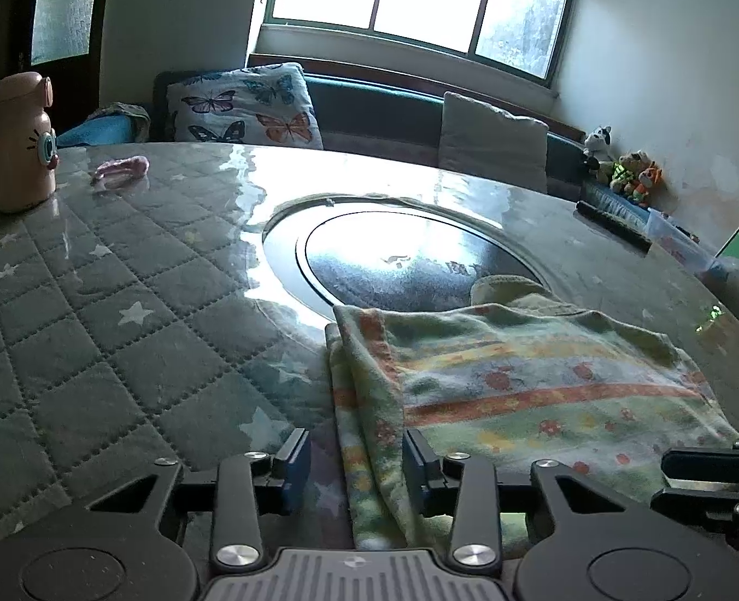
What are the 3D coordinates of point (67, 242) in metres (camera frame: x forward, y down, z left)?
(0.276, -0.057, 0.257)

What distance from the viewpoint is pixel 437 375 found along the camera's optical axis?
207 millimetres

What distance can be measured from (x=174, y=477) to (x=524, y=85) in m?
3.105

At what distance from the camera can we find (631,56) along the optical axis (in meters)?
1.731

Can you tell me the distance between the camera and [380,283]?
1.032 feet

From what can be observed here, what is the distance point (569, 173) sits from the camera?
2.028m

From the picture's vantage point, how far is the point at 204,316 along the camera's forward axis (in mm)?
234

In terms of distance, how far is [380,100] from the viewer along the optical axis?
5.829ft

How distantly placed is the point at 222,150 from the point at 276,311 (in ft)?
1.322

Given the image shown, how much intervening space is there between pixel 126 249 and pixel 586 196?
231.5 centimetres

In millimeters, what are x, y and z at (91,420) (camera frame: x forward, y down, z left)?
(155, 54, 133)

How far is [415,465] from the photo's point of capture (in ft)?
0.343

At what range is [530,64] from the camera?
248.0cm

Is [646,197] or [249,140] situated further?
[646,197]

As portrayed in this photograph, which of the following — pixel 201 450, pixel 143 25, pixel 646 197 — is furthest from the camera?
pixel 646 197

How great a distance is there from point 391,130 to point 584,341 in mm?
1813

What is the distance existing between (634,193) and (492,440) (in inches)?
85.90

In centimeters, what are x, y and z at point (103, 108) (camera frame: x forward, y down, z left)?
(130.9, -84.9, 110.9)

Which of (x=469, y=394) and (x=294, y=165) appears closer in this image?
(x=469, y=394)

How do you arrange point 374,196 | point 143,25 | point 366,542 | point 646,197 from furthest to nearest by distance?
point 646,197 → point 143,25 → point 374,196 → point 366,542

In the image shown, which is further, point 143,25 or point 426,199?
point 143,25

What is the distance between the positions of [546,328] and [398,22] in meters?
2.755

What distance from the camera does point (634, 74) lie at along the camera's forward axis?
173.9 cm
